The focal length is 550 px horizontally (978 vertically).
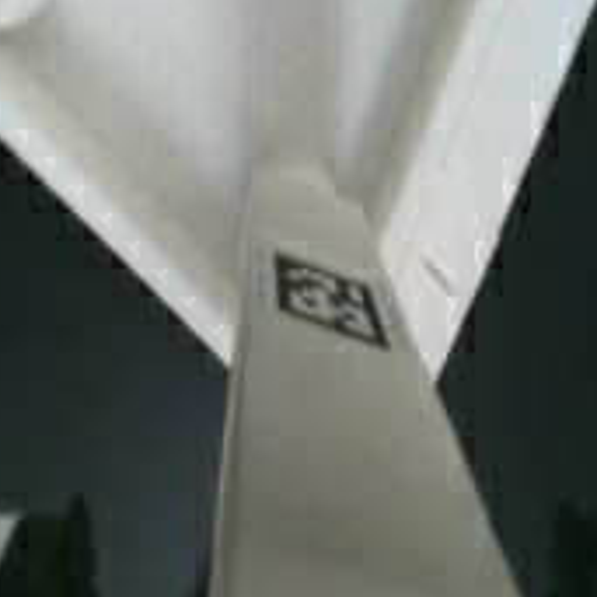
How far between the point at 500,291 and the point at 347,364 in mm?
121

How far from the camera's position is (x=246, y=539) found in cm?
5.8

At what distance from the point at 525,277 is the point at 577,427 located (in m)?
0.040

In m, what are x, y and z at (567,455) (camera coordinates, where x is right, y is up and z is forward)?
(0.098, -0.032, 0.206)

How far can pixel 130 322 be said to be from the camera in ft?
0.619

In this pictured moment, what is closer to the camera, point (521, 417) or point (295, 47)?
point (295, 47)

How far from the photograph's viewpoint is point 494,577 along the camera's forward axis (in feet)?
0.212

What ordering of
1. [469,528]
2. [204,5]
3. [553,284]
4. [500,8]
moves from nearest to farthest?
[469,528]
[500,8]
[204,5]
[553,284]

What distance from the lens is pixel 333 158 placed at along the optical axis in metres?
0.181

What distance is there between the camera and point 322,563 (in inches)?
2.33

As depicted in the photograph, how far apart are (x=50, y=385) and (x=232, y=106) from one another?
0.277ft

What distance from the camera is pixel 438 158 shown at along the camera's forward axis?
156 millimetres

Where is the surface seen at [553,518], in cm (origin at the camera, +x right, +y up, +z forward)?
(9.5, -4.6, 21.1)

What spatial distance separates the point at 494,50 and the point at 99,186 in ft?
0.368

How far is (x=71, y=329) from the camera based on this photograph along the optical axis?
0.188 meters

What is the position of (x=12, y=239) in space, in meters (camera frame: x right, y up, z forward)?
(-0.095, 0.011, 0.181)

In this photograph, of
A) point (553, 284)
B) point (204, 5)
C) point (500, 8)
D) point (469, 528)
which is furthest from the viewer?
point (553, 284)

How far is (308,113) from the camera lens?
178 mm

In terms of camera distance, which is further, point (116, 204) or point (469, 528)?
point (116, 204)

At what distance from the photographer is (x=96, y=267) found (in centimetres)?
18.5

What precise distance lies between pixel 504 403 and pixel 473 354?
0.016 m

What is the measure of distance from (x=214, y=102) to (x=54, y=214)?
5.8 cm

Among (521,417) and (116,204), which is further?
(521,417)
